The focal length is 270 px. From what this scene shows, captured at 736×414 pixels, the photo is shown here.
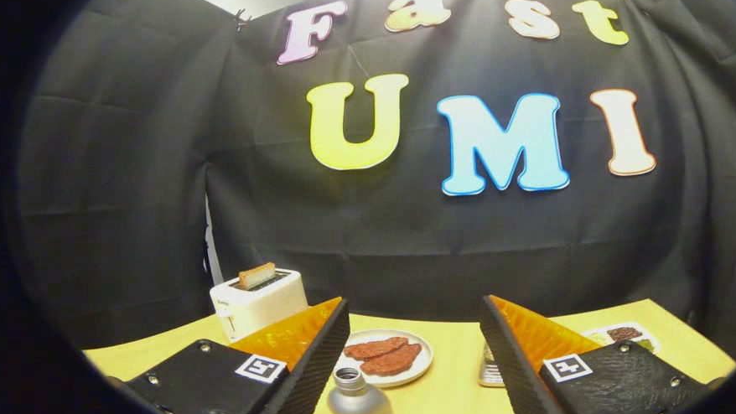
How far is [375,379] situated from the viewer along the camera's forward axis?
0.357 meters

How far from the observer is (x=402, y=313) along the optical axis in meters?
0.696

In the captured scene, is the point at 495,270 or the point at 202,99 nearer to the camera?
the point at 495,270

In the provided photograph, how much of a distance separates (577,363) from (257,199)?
0.934m

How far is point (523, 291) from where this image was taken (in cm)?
58.3

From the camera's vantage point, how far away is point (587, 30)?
47.7 centimetres

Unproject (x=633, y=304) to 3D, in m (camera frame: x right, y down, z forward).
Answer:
(0.639, 0.306, 0.398)

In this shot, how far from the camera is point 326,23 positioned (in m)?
0.809

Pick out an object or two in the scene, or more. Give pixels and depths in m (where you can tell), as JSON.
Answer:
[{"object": "bottle", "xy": [363, 410]}, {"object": "cup", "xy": [490, 371], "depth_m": 0.311}, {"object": "toaster", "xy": [257, 302], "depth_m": 0.452}]

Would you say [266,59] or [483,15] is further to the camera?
[266,59]

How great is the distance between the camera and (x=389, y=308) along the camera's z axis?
71.0 cm

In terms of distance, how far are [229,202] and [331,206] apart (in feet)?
1.463

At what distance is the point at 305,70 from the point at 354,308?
884mm

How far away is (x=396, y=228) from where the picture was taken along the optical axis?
70.1cm

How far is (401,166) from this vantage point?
697 mm

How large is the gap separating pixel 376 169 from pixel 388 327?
0.453m

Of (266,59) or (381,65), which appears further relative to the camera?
(266,59)

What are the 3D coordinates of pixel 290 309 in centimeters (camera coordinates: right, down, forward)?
(-17.4, 25.0, 53.9)
